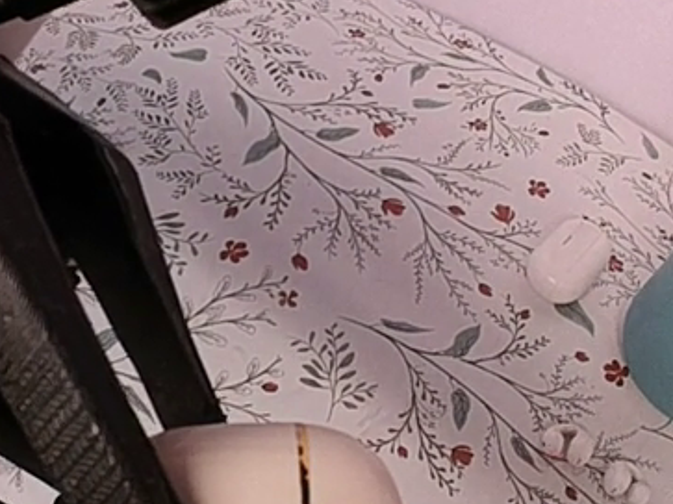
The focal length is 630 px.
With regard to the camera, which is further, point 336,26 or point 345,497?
point 336,26

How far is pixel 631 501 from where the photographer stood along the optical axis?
28.5 cm

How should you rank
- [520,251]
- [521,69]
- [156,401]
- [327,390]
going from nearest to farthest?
[156,401] < [327,390] < [520,251] < [521,69]

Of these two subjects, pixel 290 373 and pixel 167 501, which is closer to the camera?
pixel 167 501

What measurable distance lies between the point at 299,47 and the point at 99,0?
0.21 m

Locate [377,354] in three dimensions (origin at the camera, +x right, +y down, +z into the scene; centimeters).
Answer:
(2.2, 5.5, 33.5)

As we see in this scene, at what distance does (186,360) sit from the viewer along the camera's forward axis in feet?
0.34

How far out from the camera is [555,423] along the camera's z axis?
317 millimetres

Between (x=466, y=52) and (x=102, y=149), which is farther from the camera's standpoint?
(x=466, y=52)

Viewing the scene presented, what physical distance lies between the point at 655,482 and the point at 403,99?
1.044ft

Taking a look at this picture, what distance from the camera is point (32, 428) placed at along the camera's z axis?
0.06m

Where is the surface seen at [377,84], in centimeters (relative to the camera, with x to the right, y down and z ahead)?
(3.3, -12.9, 48.0)

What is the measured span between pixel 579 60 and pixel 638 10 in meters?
0.07

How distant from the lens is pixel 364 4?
1.833 ft

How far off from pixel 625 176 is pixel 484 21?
194 millimetres

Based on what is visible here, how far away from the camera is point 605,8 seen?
0.45 meters

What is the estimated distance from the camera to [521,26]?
1.679 feet

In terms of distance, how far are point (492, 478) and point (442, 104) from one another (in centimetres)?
28.3

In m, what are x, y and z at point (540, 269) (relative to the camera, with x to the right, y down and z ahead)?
(0.120, 0.010, 0.359)

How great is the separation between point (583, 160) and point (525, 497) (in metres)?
0.26

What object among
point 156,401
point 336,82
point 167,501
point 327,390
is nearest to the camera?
point 167,501

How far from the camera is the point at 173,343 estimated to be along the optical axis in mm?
105

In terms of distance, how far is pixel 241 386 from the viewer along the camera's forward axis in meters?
0.32
